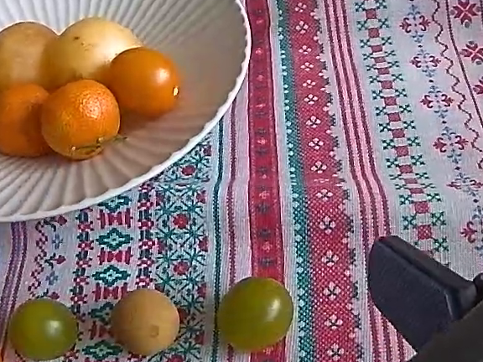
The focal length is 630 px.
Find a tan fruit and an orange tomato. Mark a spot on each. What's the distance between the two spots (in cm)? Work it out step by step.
Tan fruit: at (11, 61), depth ≈ 32.5 cm
Orange tomato: at (142, 76), depth ≈ 29.2 cm
Offset in the image plane ≈ 7.3 cm
Depth offset = 32.5 − 29.2 = 3.3 cm
Straight-line distance = √(offset in the image plane² + depth offset²) = √(7.3² + 3.3²) = 8.0 cm
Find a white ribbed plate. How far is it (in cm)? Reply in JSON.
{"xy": [179, 8], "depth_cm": 35.9}
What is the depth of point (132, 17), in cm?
37.6
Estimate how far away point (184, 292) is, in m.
0.26
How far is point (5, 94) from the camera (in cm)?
30.8
